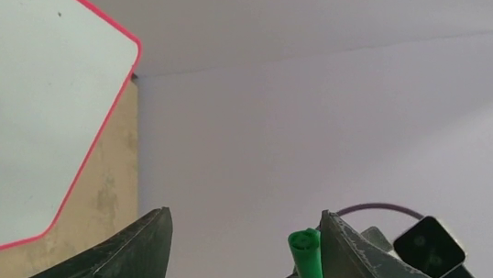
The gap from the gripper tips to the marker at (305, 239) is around 25 millimeters.
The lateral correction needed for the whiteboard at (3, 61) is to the left.
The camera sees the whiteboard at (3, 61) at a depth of 312 millimeters.
